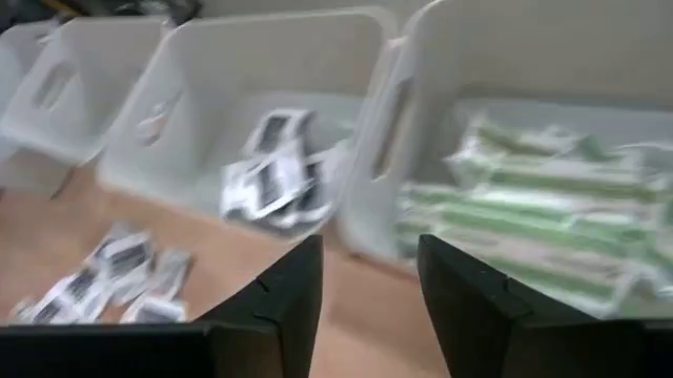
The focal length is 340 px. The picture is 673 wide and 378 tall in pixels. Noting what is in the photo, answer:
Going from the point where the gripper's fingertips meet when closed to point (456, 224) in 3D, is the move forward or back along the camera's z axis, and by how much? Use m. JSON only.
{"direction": "forward", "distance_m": 0.070}

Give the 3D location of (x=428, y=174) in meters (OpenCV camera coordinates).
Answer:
(0.055, -0.009, 0.218)

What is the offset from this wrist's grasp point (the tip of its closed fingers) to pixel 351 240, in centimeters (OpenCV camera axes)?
(-0.6, 0.4, 3.8)

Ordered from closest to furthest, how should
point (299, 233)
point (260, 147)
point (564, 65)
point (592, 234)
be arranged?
point (592, 234) → point (564, 65) → point (299, 233) → point (260, 147)

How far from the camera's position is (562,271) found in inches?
5.89

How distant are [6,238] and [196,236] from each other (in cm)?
30.1

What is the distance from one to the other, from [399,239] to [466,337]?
124 mm

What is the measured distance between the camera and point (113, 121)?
15.74 inches

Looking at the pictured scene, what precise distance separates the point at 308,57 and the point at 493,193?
6.35 inches

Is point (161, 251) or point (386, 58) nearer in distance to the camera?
point (386, 58)

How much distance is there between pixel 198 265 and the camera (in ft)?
0.915

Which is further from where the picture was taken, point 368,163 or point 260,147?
point 260,147

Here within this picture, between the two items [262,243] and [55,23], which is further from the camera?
[55,23]

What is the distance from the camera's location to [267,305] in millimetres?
63

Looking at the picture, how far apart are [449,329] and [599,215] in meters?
0.119

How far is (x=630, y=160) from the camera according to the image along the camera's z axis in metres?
0.167

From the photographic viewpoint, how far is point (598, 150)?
17.3 cm

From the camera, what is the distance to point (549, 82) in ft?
0.633

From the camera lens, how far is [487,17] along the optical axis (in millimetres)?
169

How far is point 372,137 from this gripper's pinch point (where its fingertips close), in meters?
0.072

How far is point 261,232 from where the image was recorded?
0.248m

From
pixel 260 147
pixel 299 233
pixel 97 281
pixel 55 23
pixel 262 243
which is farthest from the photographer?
pixel 55 23

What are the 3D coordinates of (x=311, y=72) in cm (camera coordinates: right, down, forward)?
(-2.4, -9.1, 26.5)

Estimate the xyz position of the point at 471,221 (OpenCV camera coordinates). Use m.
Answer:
(0.067, 0.016, 0.176)

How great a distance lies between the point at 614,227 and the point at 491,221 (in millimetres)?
51

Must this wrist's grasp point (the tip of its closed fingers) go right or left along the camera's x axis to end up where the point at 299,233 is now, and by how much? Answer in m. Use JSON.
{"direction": "left", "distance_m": 0.040}

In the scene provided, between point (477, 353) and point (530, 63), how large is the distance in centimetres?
17.3
